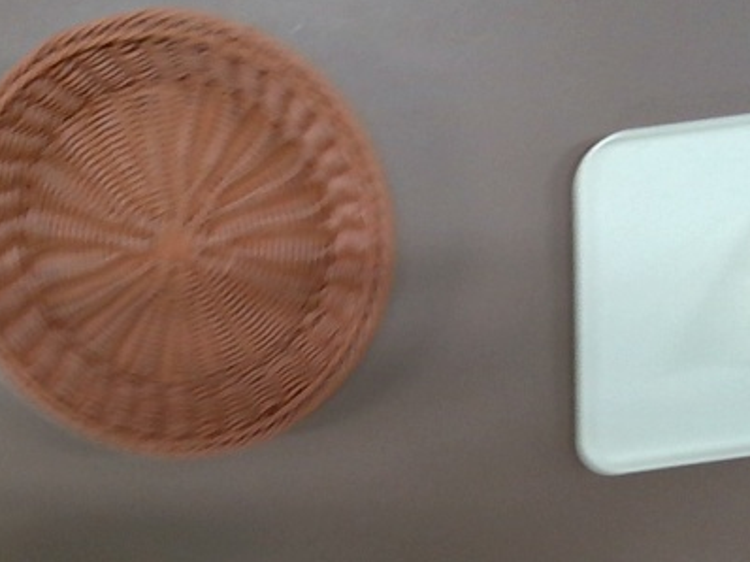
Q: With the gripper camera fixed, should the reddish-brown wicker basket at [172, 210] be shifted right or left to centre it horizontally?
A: right
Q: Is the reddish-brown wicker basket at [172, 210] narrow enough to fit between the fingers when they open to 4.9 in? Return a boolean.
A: false
